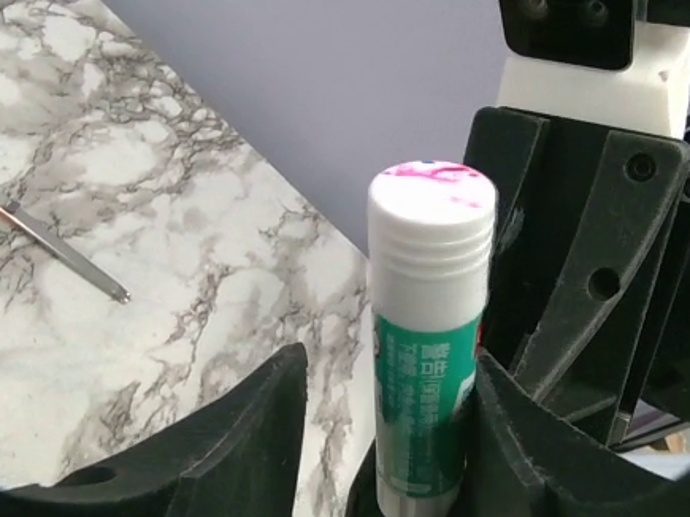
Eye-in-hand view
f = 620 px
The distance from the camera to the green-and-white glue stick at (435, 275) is 4 in.
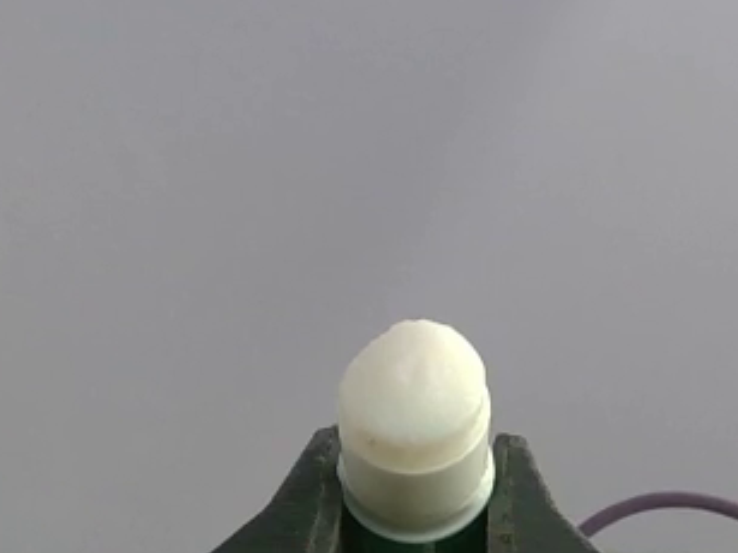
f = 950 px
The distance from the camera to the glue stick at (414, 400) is 4 in.
